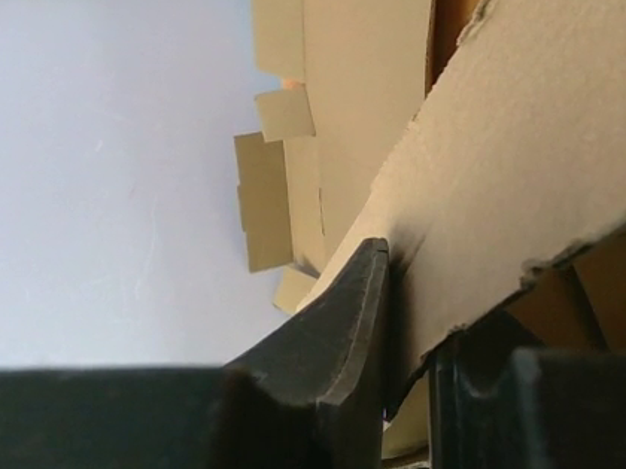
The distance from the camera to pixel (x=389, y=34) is 492 mm.
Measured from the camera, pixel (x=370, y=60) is 536 mm away.
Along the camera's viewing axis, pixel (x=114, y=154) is 775 mm out.
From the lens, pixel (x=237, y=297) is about 801 mm away.
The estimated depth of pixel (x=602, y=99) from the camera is 78 mm.
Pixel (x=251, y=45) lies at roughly 830 mm from the camera.
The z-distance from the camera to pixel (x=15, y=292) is 737 mm.
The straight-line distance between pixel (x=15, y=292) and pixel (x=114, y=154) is 180 mm.
